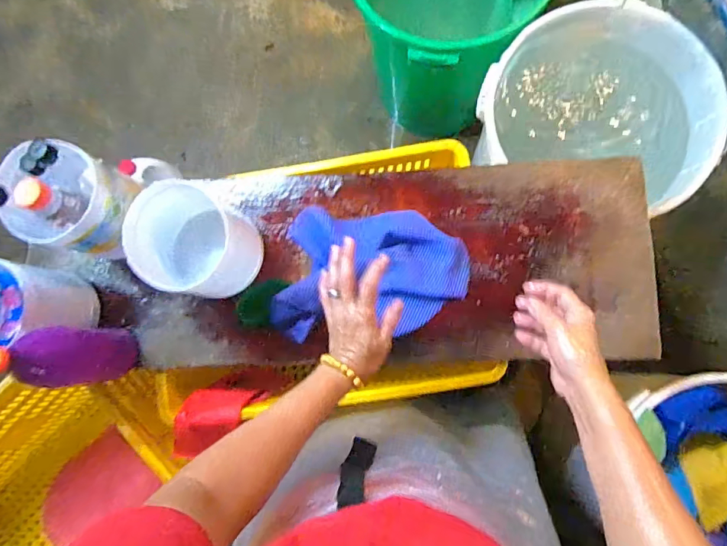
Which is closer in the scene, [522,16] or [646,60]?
[646,60]

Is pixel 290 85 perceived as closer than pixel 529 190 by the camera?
No

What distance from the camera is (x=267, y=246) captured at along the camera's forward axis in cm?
77.3

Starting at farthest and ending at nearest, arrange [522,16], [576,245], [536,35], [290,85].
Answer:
[290,85] → [522,16] → [536,35] → [576,245]

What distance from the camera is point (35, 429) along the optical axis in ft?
3.325

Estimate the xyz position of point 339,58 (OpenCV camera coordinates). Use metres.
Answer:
(-0.077, -0.692, 1.457)

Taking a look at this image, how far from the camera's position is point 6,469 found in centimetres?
103.3

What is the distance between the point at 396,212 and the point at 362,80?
0.963m

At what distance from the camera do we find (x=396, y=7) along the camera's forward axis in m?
1.116

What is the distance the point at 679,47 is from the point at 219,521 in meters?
1.077

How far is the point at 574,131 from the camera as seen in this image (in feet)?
3.143

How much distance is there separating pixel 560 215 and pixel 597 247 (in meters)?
0.078

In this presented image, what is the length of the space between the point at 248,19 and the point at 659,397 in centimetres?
154.4

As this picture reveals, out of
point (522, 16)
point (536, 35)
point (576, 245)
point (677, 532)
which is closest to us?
point (677, 532)

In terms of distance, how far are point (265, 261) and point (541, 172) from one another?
0.485m

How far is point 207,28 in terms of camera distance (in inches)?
59.15

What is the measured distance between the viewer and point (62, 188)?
62.9cm

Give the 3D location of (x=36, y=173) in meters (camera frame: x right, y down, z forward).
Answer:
(-0.460, -0.140, 0.635)

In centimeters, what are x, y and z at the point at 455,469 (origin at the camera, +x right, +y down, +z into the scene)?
(10.6, 22.8, 52.3)

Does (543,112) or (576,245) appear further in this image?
(543,112)

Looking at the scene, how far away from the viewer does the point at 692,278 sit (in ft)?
3.710

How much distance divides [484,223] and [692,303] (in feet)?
2.497

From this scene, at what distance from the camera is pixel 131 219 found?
62.3 cm
